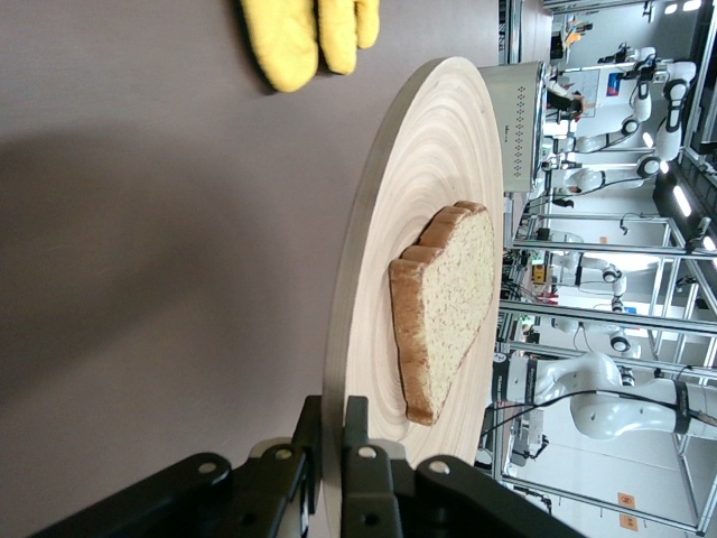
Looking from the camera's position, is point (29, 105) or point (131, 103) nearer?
point (29, 105)

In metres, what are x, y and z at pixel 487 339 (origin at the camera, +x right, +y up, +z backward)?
(0.110, -0.057, -0.380)

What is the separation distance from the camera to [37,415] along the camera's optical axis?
219 mm

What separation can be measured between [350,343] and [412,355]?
98mm

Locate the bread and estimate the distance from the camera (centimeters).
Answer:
[448,303], 25.3 centimeters

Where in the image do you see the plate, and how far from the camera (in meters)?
[448, 169], 0.257 meters

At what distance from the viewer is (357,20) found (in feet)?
1.54

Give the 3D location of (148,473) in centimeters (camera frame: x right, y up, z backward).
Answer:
(-14.1, -13.2, -28.4)

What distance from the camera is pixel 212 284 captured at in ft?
1.06

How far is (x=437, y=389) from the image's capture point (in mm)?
250

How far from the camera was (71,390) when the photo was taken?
0.766 ft

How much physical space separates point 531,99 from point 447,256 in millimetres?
702

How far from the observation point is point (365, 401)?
6.09 inches

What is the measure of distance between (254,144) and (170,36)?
0.326 feet

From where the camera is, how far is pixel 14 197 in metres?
0.20

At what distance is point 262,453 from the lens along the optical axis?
120 millimetres

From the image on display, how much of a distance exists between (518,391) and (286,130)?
0.88m

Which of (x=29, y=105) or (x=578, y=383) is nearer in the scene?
(x=29, y=105)

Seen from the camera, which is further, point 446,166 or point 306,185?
point 306,185
